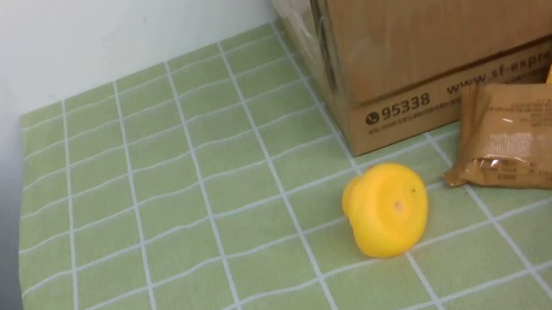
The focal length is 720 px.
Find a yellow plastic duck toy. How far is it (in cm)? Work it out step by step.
Location: (385, 209)
Edge pixels: (372, 168), (405, 251)
Size in pixels = √((405 − 372)² + (251 − 168)²) = 89 px
Actual size ≈ 4.7 cm
Distance from the camera = focal length × actual size ÷ size in pixels = 720 × 4.7 ÷ 89 = 38.0 cm
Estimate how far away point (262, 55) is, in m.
0.560
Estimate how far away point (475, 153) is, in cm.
38.8
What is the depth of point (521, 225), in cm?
37.2
